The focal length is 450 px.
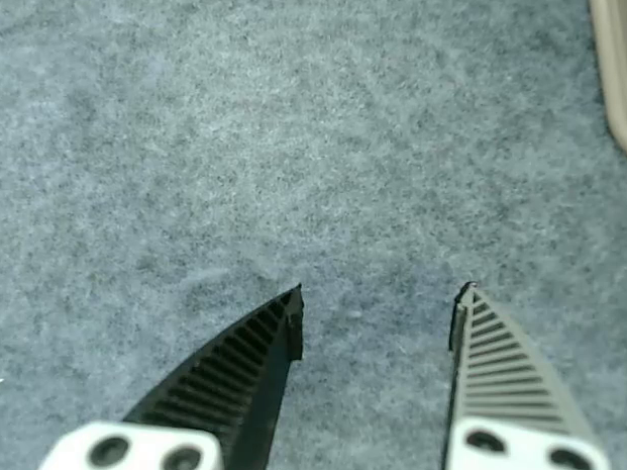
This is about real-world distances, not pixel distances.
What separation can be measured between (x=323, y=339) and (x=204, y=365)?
0.148 feet

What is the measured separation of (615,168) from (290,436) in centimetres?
11.7

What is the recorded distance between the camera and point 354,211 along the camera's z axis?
13.4 centimetres

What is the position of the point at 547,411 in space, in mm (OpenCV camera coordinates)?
(45, 34, 88)

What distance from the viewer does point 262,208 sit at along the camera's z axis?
13.8 centimetres

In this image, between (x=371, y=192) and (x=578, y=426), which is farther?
(x=371, y=192)

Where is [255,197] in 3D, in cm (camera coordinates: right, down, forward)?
(-1.8, -1.1, 13.9)

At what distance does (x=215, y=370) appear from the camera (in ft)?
0.306

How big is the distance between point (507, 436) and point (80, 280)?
0.127 meters

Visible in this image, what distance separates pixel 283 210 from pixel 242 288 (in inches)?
1.03

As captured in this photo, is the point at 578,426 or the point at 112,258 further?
the point at 112,258

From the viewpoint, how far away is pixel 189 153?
144 millimetres

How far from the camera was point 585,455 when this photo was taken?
0.078 metres

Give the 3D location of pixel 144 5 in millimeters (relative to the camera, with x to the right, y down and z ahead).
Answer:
(-56, -76, 152)

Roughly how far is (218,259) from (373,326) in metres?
0.050

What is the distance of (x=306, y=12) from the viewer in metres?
0.144

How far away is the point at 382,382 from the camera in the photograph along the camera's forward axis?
0.418 feet

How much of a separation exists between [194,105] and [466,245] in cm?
9.4

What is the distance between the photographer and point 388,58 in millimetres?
138

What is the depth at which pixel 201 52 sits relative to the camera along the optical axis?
0.484 feet

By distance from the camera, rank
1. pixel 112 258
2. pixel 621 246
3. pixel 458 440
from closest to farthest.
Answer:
pixel 458 440 → pixel 621 246 → pixel 112 258

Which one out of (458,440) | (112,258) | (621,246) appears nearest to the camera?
(458,440)

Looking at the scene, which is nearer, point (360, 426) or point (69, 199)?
point (360, 426)
